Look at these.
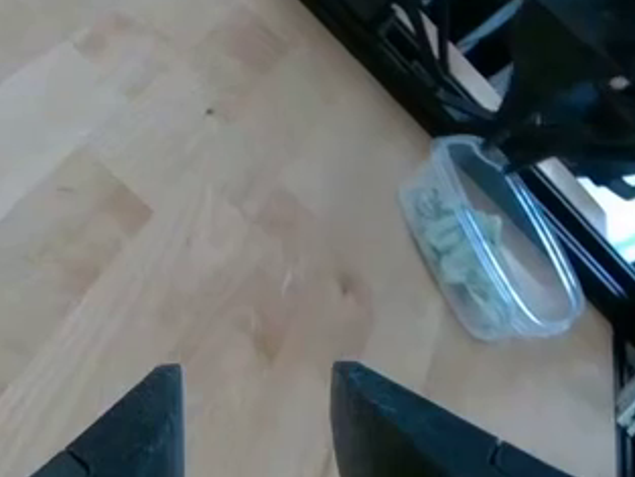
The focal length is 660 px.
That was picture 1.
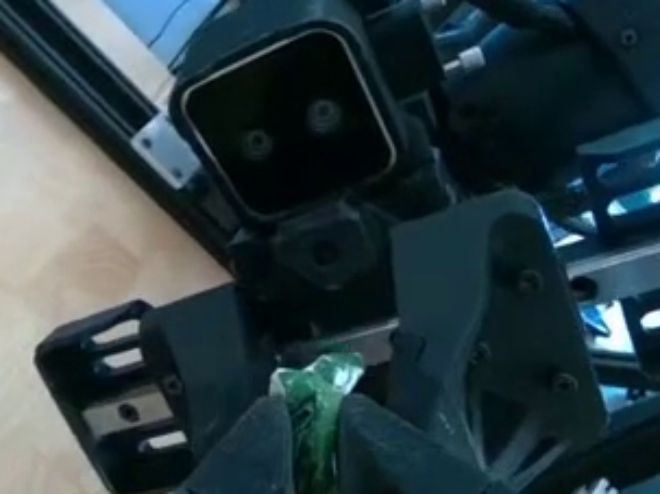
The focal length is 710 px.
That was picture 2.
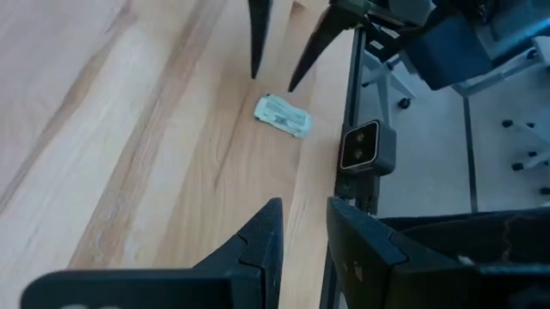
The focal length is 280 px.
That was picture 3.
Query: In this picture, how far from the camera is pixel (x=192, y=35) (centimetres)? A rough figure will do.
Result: roughly 25cm
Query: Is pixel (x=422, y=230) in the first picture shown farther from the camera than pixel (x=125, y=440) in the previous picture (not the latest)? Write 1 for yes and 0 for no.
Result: 1
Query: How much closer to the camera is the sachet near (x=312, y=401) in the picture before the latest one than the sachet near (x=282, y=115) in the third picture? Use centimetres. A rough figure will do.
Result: 15cm
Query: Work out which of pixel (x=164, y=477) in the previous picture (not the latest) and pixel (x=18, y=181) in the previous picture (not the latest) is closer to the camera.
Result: pixel (x=164, y=477) in the previous picture (not the latest)
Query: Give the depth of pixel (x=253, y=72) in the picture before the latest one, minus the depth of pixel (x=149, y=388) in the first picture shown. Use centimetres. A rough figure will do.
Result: 6cm
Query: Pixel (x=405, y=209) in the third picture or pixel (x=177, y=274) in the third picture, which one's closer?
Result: pixel (x=177, y=274) in the third picture
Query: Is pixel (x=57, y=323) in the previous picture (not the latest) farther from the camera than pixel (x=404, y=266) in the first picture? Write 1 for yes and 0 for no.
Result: 0
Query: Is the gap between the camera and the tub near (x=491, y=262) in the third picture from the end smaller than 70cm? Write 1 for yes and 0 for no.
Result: 1
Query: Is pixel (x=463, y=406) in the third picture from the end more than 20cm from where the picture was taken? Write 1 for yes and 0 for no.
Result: 1
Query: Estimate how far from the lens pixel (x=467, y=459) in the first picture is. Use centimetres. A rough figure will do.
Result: roughly 7cm
